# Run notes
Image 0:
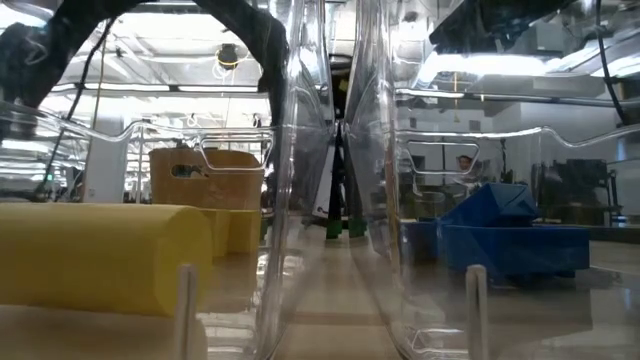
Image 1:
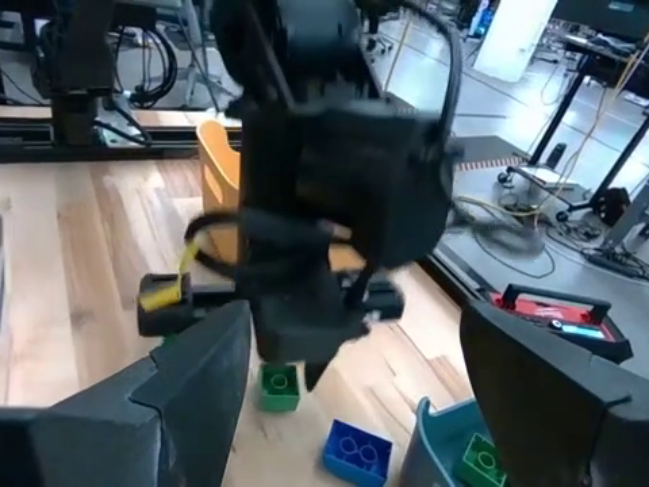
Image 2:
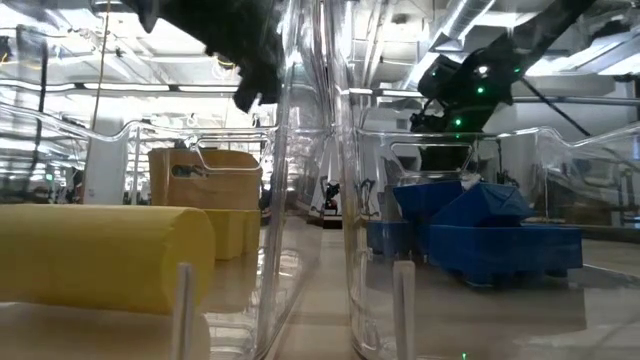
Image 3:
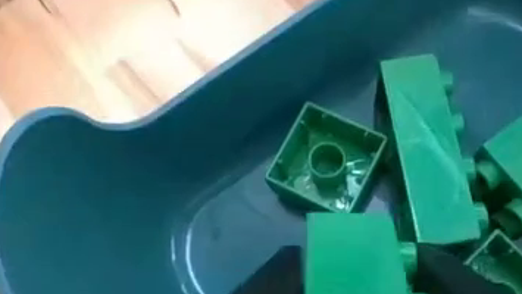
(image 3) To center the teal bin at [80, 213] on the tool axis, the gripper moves 7.2 centimeters to the left and 0.3 centimeters up.
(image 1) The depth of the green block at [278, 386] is 35.7 centimeters.
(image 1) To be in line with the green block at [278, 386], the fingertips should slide 3.9 centimeters to the left.
